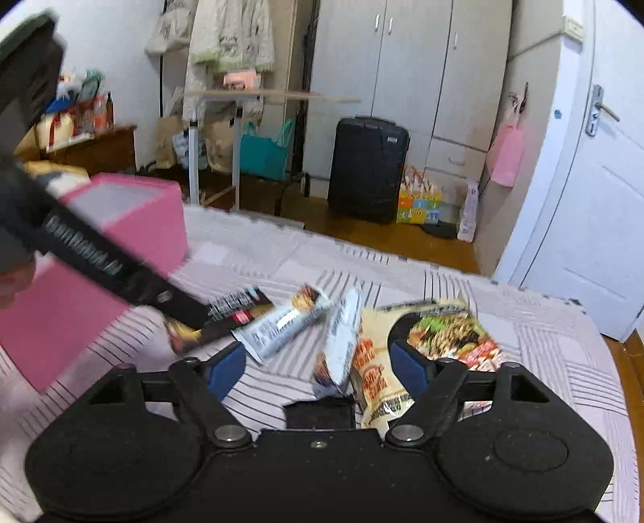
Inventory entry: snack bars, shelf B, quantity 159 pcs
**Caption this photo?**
A gripper reaches toward snack packets on a striped bedspread in a bedroom.

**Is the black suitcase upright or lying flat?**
Upright

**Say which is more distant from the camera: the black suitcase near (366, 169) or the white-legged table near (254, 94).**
The black suitcase

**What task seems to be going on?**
Picking up packaged snacks

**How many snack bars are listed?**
159 pcs

